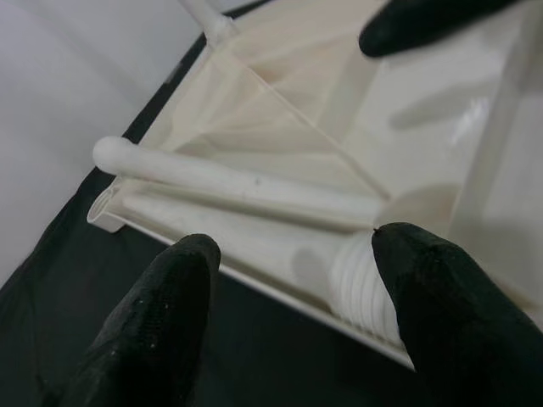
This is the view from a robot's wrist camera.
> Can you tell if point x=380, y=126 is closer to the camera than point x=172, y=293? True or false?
False.
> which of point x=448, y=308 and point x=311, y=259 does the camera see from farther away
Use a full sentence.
Between point x=448, y=308 and point x=311, y=259, the greater distance from the camera belongs to point x=311, y=259.
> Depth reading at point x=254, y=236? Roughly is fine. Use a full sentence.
The image puts point x=254, y=236 at a depth of 0.23 m.
